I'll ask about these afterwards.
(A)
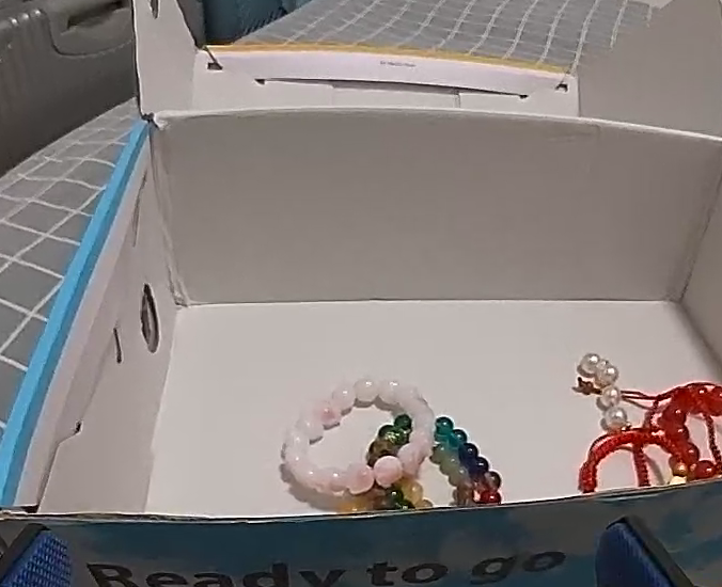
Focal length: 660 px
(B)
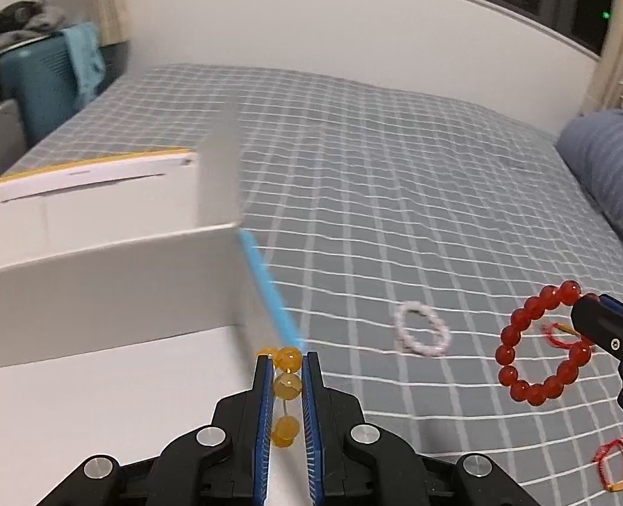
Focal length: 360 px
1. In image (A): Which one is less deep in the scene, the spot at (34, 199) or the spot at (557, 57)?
spot at (34, 199)
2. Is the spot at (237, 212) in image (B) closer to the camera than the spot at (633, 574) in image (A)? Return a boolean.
false
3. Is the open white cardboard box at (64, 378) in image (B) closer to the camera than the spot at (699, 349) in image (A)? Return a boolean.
true
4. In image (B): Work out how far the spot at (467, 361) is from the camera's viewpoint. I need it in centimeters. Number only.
34.8
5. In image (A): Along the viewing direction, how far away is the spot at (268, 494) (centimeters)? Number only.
27.4
